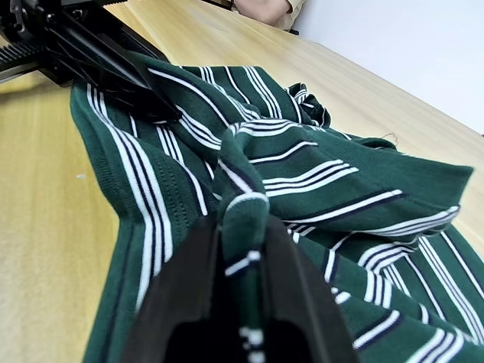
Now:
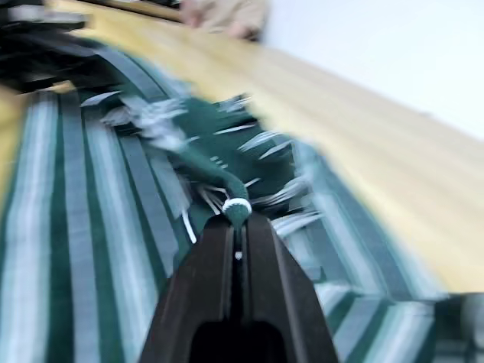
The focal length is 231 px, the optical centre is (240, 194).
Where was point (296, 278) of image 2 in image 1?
on the gripper
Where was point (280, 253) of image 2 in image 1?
on the gripper
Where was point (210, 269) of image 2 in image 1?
on the gripper
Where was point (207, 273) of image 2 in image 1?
on the gripper
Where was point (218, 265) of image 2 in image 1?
on the gripper
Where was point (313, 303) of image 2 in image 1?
on the gripper
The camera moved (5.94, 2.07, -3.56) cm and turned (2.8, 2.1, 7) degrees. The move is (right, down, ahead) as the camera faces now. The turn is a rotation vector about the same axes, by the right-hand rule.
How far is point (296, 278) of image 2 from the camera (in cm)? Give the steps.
Match in image 1: it moves with the camera, so can't triangulate
Depth by eye ≈ 6.3 cm
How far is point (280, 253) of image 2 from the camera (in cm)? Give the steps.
Match in image 1: it moves with the camera, so can't triangulate
Depth by eye ≈ 6.9 cm
